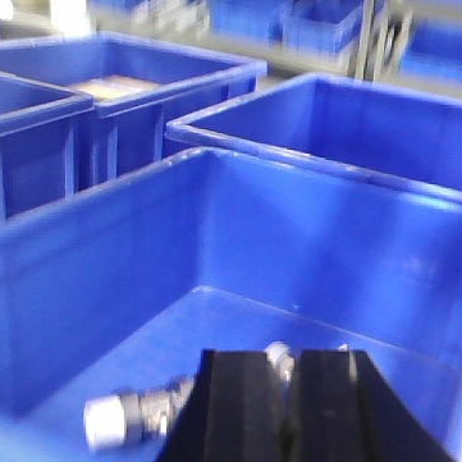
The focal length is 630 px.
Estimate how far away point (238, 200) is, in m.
0.654
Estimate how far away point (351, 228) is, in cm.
62.0
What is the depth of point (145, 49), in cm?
106.2
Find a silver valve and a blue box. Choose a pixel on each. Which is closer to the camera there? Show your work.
Silver valve: pixel (137, 417), depth ≈ 42.8 cm
Blue box: pixel (323, 232), depth ≈ 63.2 cm
Comparison: 42.8 < 63.2
Closer: silver valve
